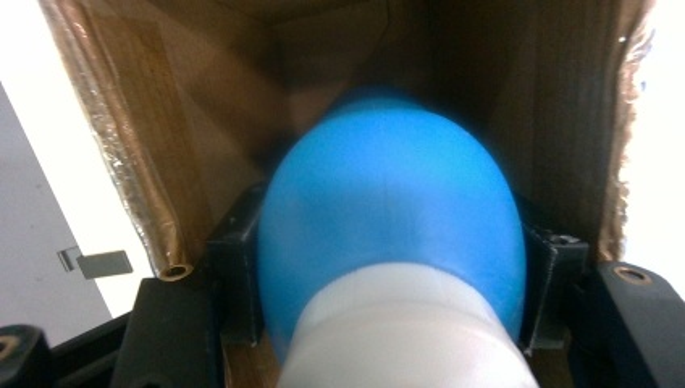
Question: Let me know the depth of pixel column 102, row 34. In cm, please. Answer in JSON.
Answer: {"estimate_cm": 6.7}

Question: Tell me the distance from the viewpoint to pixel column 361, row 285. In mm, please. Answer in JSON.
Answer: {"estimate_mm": 59}

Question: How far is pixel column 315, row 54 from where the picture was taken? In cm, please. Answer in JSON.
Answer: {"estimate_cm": 21.4}

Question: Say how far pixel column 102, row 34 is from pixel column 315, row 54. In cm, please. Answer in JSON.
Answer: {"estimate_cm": 15.9}

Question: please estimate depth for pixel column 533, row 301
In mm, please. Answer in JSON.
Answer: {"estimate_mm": 76}

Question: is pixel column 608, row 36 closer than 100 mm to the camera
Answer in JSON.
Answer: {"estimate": true}

